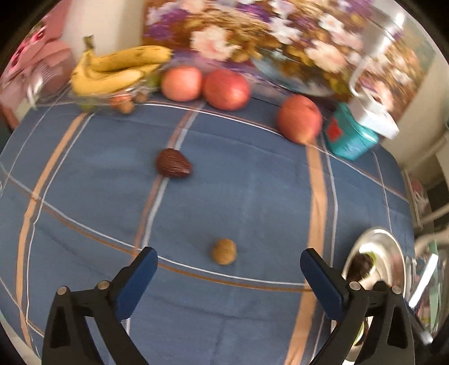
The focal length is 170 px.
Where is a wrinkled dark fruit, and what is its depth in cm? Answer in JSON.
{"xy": [172, 164], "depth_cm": 18.1}
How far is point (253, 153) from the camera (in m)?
0.23
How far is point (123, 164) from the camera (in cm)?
19.2
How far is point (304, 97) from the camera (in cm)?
21.6
